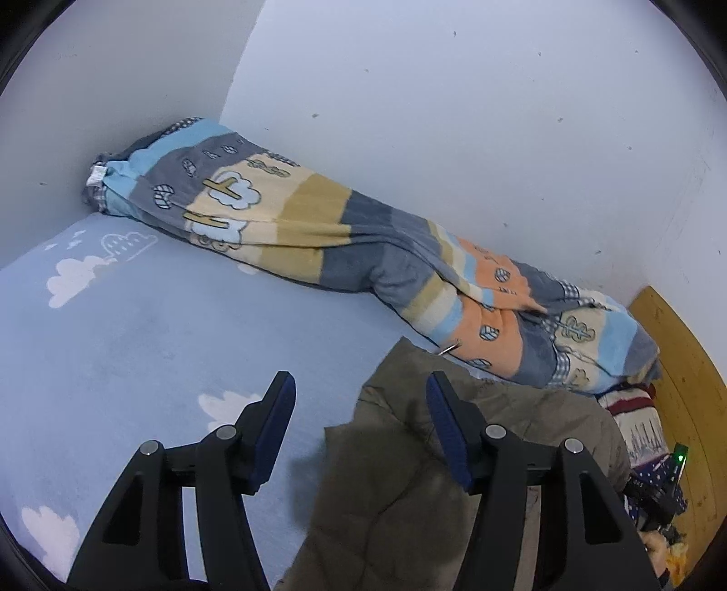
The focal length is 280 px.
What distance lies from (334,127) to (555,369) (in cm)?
93.5

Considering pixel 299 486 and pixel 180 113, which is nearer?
pixel 299 486

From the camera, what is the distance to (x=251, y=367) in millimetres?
339

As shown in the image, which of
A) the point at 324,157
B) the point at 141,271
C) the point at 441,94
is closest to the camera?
the point at 141,271

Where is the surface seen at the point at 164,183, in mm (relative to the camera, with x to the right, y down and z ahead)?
(-388, -239, 408)

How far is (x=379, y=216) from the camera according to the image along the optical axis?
58.6 cm

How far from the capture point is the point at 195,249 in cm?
46.1

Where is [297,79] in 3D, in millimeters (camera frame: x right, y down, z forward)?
(-211, -746, 683)

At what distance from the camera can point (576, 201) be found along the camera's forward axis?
2.435 ft

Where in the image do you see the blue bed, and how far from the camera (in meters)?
(136, 341), 0.279 meters

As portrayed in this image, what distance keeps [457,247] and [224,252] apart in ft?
1.704

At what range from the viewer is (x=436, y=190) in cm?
84.2

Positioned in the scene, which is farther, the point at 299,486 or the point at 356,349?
the point at 356,349

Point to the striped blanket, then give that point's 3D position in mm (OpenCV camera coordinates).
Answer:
[317,237], at (-76, -119, 473)

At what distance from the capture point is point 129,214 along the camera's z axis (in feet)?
1.361

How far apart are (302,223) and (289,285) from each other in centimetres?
11.3

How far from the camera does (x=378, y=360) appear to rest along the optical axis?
0.445 metres

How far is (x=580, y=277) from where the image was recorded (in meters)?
0.897

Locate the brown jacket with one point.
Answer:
(400, 490)

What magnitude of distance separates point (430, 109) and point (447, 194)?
291 mm
